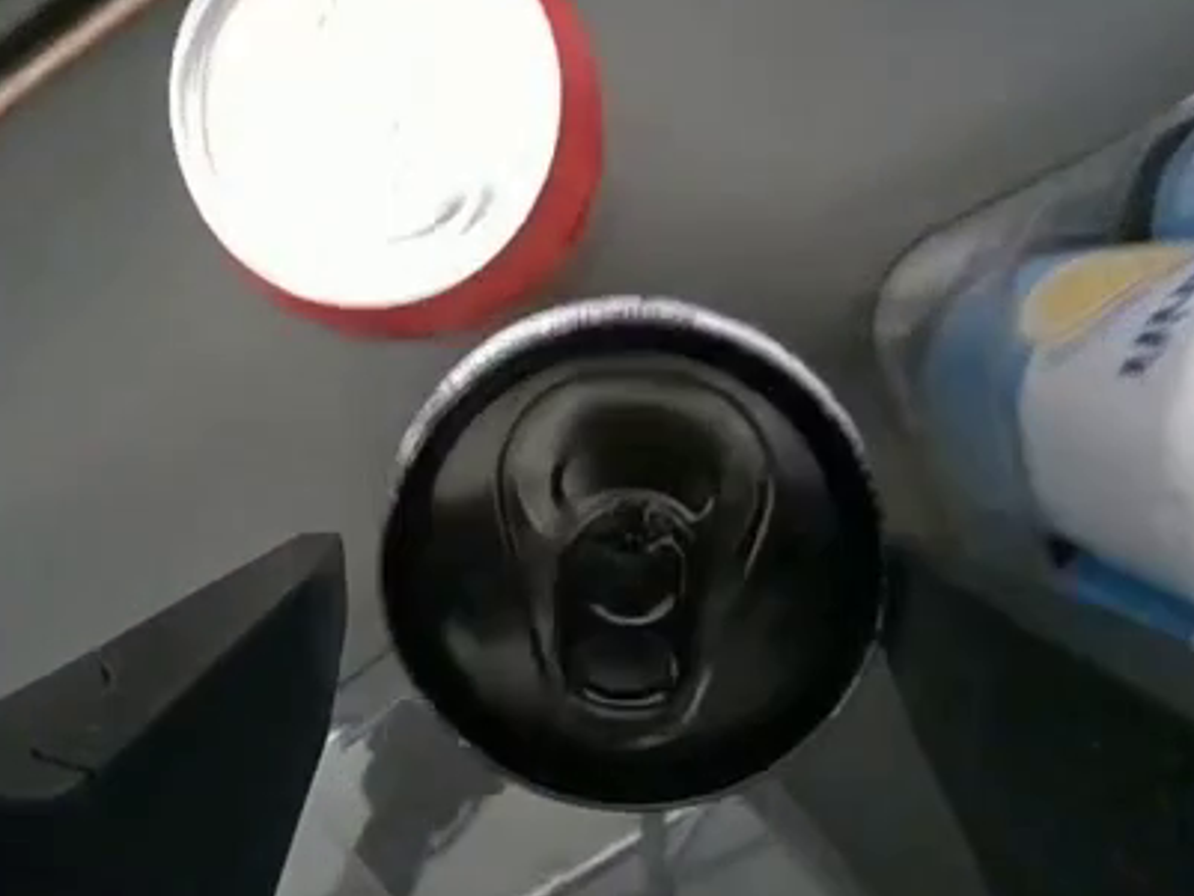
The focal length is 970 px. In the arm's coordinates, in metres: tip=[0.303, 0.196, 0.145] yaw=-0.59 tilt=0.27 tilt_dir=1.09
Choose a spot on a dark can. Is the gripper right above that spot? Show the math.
Dark can: at (632, 558)
Going straight down, the gripper lands at: (627, 578)
Gap right in the image ≈ 0.001 m
Gap up in the image ≈ 0.004 m
Image right, in the arm's axes = (cos(yaw), sin(yaw)) = (cos(-0.59), sin(-0.59)) = (0.831, -0.556)
Image up, in the arm's axes = (-sin(yaw), cos(yaw)) = (0.556, 0.831)
Move = gap right · image right + gap up · image up = 0.001 · (0.831, -0.556) + 0.004 · (0.556, 0.831) = (0.003, 0.003) m
Target = tip + move = (0.303, 0.196) + (0.003, 0.003) = (0.306, 0.199) m
Distance to move = √(0.003² + 0.003²) = 0.004 m
Lined up (within 0.02 m)? 0.004 < 0.02, so yes
